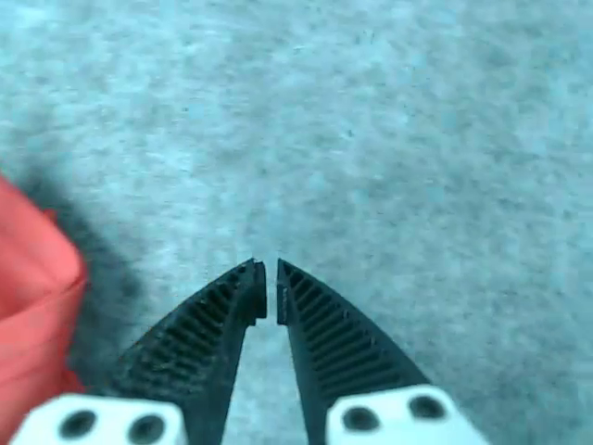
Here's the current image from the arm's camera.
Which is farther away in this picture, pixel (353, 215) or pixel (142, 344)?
pixel (353, 215)
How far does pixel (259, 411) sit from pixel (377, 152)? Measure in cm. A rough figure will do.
approx. 10 cm
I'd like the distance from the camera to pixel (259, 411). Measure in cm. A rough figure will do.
approx. 15 cm
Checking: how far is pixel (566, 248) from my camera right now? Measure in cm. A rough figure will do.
approx. 15 cm
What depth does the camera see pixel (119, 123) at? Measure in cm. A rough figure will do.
approx. 15 cm
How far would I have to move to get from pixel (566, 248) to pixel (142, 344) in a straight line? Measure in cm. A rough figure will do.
approx. 15 cm
